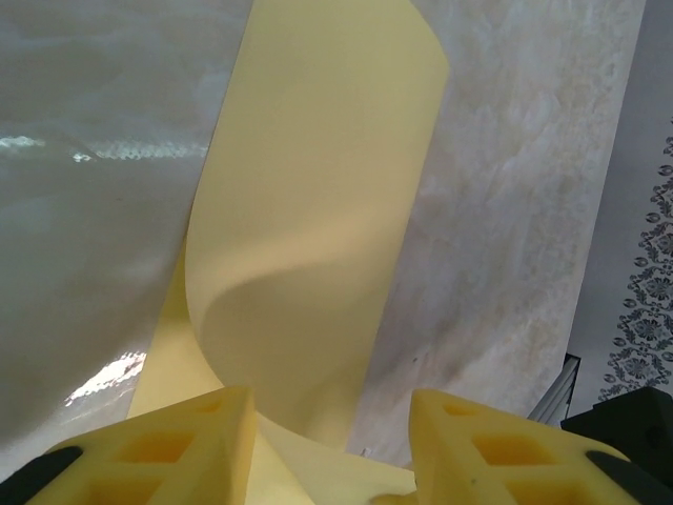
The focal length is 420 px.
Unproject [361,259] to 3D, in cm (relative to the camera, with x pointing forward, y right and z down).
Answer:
(16.3, 1.2, 0.1)

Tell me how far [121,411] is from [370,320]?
0.10m

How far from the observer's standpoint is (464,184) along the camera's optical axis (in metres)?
0.21

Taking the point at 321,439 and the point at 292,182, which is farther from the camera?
the point at 321,439

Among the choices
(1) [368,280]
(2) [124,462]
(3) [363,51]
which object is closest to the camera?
(2) [124,462]

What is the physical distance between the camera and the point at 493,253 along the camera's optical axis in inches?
10.44

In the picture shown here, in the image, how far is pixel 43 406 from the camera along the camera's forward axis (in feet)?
0.30

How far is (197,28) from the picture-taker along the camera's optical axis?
3.76 inches

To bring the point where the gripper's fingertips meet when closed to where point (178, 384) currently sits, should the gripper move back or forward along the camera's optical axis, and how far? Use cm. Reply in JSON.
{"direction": "forward", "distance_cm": 2.1}

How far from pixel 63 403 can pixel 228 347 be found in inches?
1.73

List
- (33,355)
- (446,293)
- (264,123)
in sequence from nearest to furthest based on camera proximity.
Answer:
(33,355)
(264,123)
(446,293)

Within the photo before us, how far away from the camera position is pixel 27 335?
8.5 cm

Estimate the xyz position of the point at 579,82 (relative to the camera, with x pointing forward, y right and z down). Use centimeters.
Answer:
(31.9, 19.5, -13.5)

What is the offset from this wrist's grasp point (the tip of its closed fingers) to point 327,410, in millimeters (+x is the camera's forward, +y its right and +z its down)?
(77, -2, 30)

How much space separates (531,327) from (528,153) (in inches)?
7.06

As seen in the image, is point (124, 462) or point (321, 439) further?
point (321, 439)

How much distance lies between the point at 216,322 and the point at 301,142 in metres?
0.06

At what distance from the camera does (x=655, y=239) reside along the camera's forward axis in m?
0.54

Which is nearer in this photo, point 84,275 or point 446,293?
point 84,275

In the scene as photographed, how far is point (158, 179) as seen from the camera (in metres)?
0.10

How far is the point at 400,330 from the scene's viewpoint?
199mm

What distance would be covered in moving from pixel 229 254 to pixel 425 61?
11.2 cm

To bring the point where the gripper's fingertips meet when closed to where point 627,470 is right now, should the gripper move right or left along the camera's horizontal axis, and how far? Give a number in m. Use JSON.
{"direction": "right", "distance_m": 0.041}

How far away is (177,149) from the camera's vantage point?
0.325 ft

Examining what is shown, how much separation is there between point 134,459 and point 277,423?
86mm

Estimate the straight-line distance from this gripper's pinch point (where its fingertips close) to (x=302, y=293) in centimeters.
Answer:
5.4

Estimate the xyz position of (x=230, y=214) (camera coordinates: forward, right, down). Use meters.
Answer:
(0.114, -0.027, -0.012)
